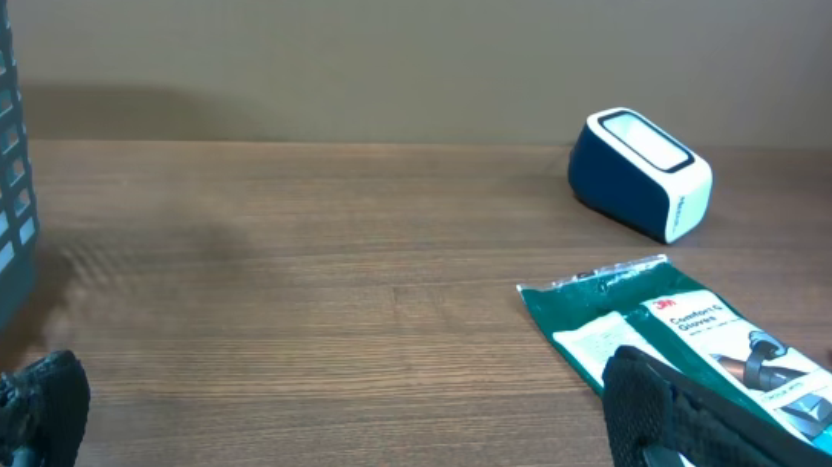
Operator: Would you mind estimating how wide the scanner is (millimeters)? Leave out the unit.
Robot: 131
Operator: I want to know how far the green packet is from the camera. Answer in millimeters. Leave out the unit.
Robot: 330
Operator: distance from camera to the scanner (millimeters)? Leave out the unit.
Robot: 448
